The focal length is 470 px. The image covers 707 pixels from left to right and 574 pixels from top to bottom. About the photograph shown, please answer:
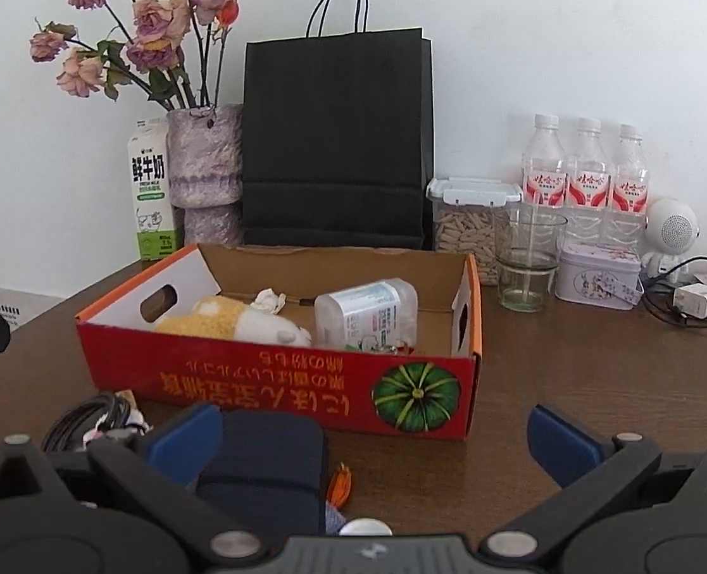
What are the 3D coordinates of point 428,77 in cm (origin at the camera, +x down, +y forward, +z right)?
(-28.0, 57.9, 9.8)

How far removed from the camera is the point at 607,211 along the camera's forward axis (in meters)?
0.57

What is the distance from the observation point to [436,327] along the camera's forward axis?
48.5cm

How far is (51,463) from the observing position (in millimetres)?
73

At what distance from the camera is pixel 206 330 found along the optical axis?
1.243 feet

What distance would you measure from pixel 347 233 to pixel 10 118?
93.6cm

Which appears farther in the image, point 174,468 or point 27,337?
point 27,337

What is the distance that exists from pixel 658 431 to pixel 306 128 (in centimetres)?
52.8

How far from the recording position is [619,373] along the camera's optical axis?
385 mm

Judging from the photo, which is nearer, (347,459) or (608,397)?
(347,459)

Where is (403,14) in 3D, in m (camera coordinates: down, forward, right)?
(-0.396, 0.598, 0.068)

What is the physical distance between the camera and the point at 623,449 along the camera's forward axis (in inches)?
3.06

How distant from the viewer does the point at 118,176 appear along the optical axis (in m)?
0.83

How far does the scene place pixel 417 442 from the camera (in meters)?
0.32

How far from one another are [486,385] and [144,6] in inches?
23.25

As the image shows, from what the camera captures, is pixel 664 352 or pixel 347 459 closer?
pixel 347 459

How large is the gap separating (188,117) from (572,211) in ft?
1.79
